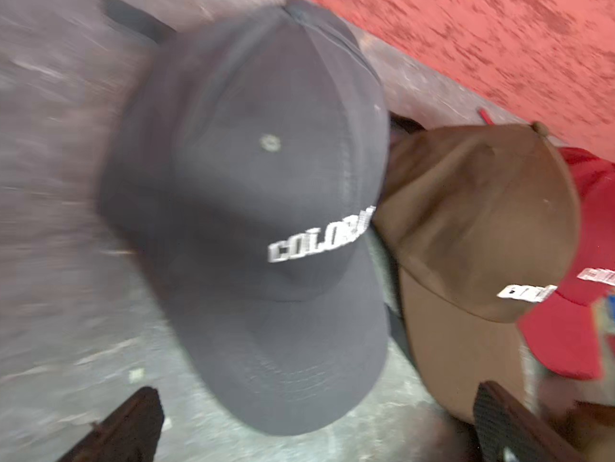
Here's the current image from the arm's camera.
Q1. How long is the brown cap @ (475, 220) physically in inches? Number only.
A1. 8.7

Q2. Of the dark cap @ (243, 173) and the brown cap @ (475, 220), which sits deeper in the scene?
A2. brown cap

